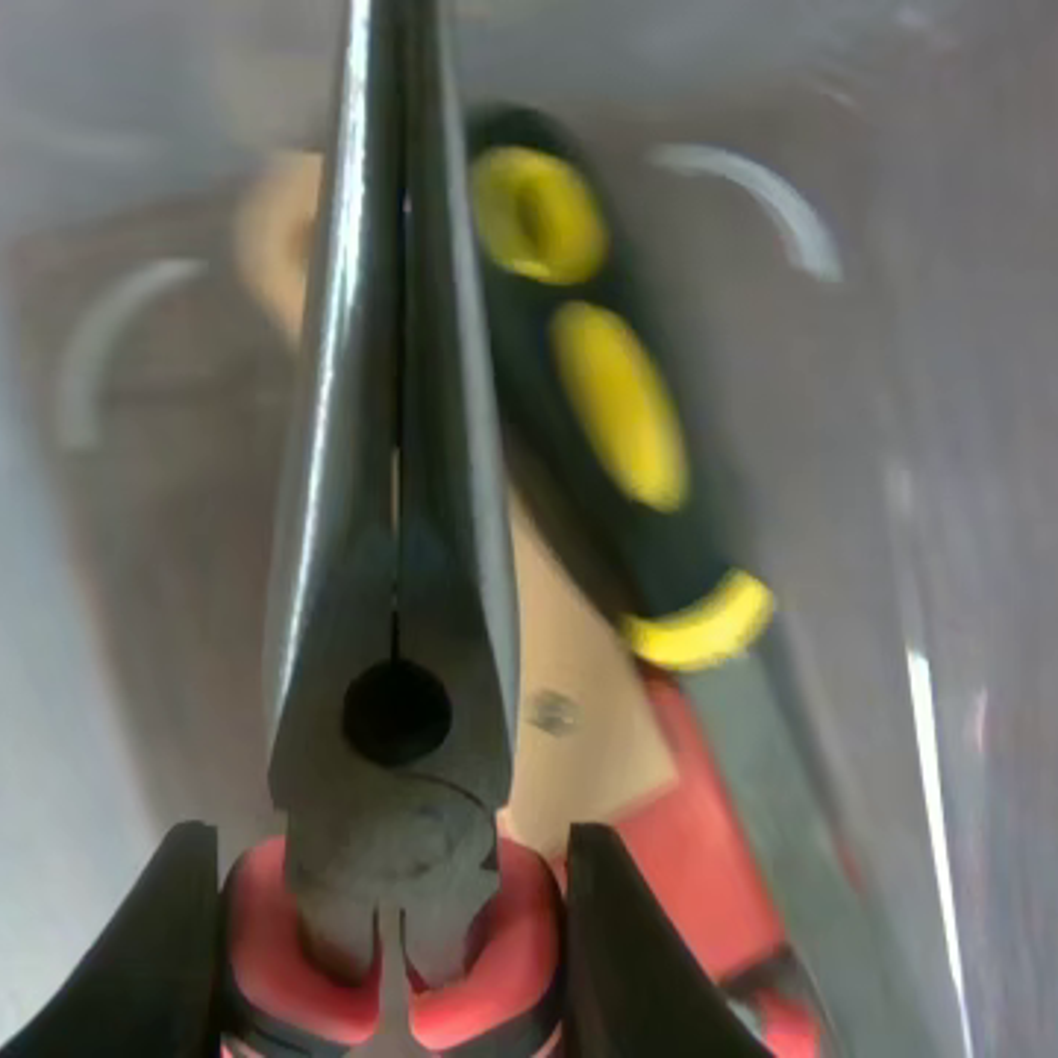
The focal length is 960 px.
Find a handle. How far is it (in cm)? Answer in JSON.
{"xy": [615, 483], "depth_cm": 16.5}
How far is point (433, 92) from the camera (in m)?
0.066
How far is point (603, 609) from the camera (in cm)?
17.5
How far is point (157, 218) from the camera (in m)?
0.172
